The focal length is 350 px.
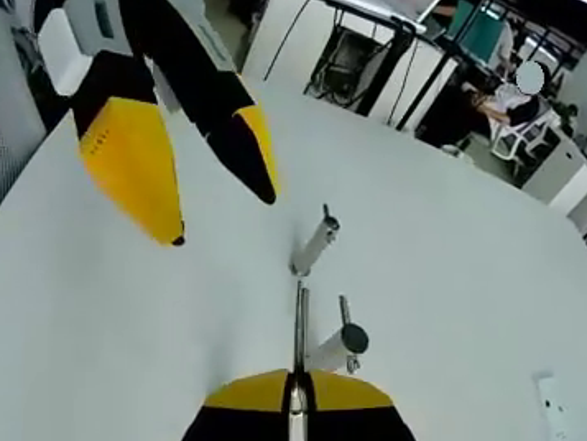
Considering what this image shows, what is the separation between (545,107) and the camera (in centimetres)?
199.9

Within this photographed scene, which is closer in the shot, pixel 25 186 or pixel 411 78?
pixel 25 186

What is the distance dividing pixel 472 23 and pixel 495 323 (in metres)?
1.63

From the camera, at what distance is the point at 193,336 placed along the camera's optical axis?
8.57 inches

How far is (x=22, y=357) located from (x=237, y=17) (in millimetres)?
3734

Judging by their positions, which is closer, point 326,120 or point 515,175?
point 326,120

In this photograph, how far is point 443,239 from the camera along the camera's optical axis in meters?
0.41

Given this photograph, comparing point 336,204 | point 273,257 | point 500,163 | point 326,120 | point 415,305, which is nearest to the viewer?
point 273,257

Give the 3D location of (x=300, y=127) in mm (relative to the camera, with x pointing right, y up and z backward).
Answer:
(9, 124, -455)

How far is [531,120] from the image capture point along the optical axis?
2.01m

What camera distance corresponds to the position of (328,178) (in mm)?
399

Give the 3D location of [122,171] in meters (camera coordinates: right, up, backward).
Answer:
(-0.049, 0.014, -0.091)

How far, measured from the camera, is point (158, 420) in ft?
0.56

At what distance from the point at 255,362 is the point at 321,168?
0.821ft

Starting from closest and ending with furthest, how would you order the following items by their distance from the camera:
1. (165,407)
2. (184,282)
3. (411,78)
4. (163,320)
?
(165,407)
(163,320)
(184,282)
(411,78)

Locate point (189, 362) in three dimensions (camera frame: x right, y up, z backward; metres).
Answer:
(-0.066, -0.092, -0.205)

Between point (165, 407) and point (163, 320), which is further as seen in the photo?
point (163, 320)

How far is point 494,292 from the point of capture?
1.277 ft

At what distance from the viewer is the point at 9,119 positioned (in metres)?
0.23

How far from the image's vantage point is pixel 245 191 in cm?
33.1

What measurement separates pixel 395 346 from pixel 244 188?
7.95 inches

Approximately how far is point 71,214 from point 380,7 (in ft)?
1.77

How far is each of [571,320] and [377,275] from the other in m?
0.43
